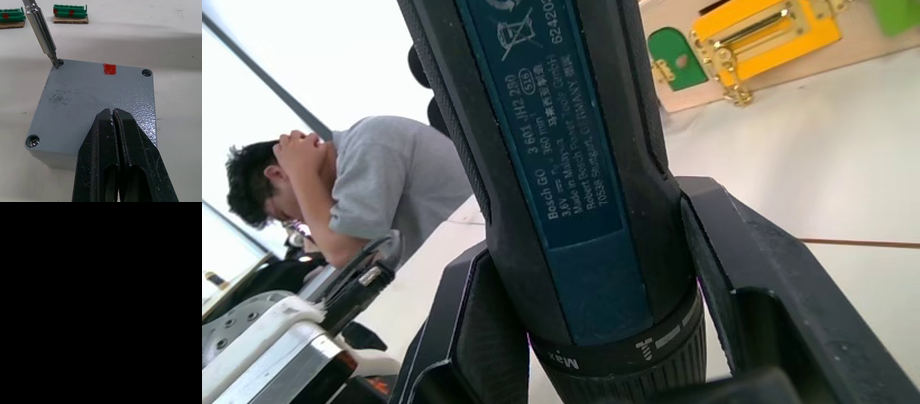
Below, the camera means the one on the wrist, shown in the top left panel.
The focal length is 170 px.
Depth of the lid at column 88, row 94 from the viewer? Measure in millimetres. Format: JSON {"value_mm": 107}
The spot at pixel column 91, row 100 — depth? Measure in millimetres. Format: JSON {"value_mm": 106}
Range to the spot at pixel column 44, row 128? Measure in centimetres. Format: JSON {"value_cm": 9.3}
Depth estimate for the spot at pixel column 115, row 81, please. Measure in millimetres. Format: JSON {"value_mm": 115}
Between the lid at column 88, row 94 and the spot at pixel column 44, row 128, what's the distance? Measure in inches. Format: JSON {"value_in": 1.3}
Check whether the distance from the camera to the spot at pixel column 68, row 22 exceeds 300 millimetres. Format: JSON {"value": false}
